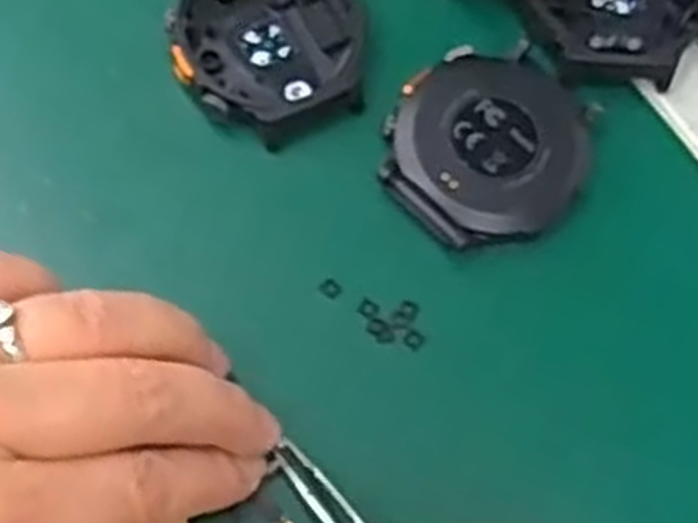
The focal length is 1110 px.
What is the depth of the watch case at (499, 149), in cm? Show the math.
Opposite edges: (384, 154), (592, 154)
Physical size: about 5.2 cm
Size in the image = 592 - 384 = 208 px
Depth = focal length * physical size / size in the image = 1110 * 5.2 / 208 = 27.8 cm
